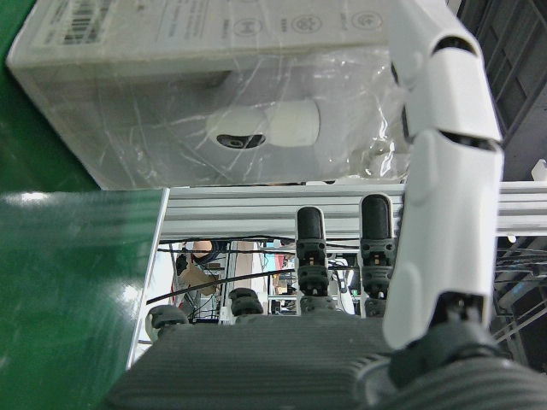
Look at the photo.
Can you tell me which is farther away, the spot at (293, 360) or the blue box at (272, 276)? I don't see a blue box.
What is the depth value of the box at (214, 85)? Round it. Depth: 0.14 m.
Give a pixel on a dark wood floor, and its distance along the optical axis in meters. No dark wood floor in view, so I can't say.
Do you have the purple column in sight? no
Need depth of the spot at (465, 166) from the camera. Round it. Roughly 0.07 m.
